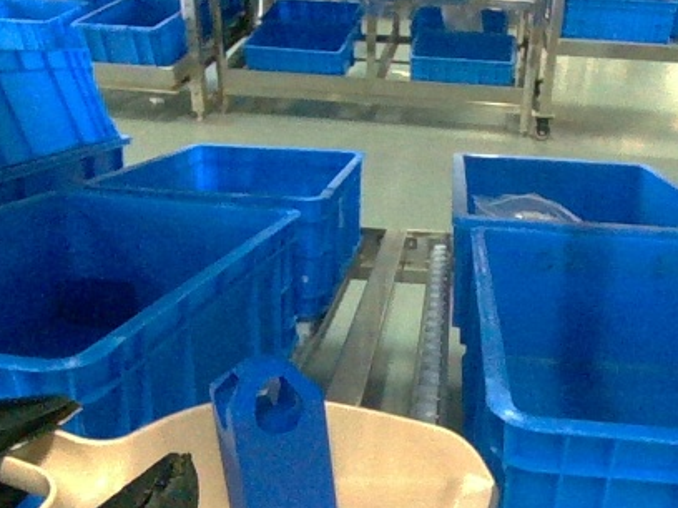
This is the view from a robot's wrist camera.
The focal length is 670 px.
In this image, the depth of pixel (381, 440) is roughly 13.8 in.
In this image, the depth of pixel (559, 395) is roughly 27.4 in.
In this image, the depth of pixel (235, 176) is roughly 46.3 in.
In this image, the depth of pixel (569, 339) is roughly 29.4 in.
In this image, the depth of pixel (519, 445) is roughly 13.4 in.
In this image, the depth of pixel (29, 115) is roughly 40.0 in.
